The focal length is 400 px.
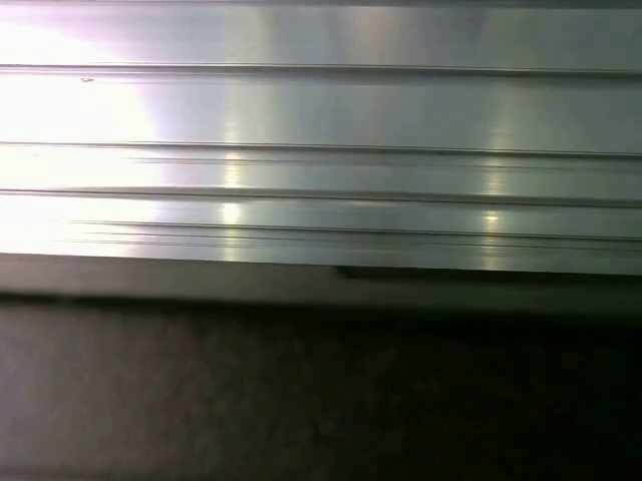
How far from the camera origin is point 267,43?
19.4cm

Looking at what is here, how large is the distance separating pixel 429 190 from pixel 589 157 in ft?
0.254

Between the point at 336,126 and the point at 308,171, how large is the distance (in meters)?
0.026

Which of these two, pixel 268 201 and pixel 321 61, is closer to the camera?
pixel 321 61

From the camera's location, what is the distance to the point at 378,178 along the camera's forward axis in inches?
7.86

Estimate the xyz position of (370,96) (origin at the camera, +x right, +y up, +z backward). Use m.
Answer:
(0.025, 0.074, -0.193)

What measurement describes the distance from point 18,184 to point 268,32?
15.5 cm

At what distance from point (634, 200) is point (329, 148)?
152 mm

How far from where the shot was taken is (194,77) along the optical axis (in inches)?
7.75

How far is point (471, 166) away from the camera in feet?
0.642

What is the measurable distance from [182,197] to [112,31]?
89 mm

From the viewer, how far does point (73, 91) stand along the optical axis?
20.0 centimetres

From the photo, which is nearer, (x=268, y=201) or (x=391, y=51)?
(x=391, y=51)

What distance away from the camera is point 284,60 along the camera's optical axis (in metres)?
0.194

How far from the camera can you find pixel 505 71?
0.188 m

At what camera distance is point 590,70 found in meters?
0.185

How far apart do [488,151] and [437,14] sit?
7.0cm

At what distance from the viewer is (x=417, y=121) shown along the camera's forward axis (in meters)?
0.193

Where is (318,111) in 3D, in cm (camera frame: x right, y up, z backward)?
(0.0, 6.7, -19.5)

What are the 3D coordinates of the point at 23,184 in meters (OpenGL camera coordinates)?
(-0.158, 0.034, -0.210)
